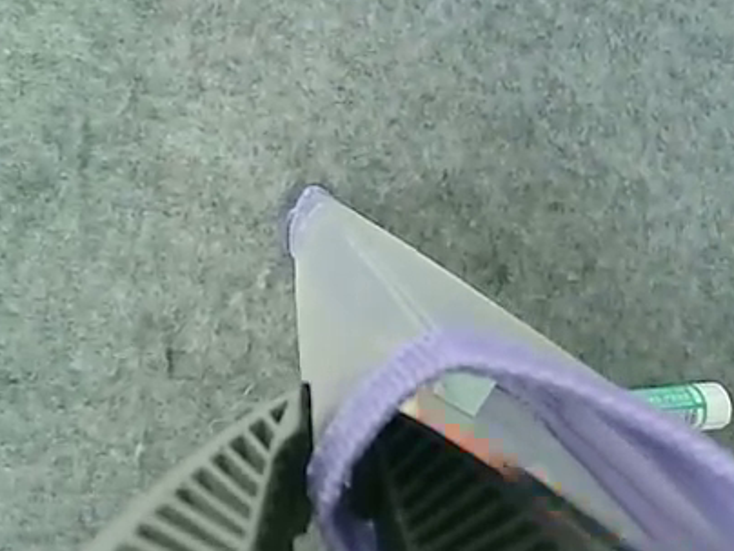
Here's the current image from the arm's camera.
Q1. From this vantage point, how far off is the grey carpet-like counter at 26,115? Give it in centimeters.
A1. Looks like 24.2 cm.

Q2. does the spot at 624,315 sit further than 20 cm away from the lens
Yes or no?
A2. Yes.

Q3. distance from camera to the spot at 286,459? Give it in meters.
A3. Maybe 0.117 m.

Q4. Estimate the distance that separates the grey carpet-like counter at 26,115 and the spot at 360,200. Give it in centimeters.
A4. approx 10.3 cm

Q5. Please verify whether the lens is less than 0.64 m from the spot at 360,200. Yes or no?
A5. Yes.

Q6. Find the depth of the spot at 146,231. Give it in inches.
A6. About 10.0 in from the camera.

